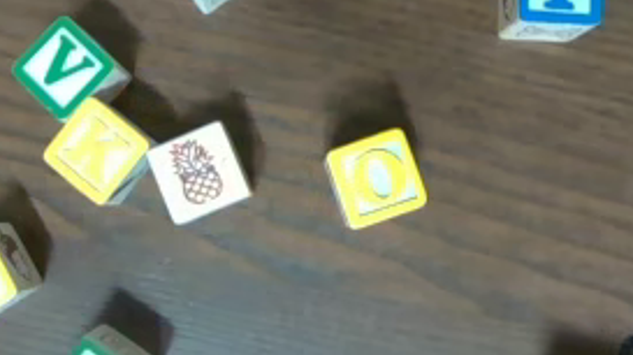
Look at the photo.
The yellow-faced cube seen at (372, 168) is roughly 31 millimetres across.
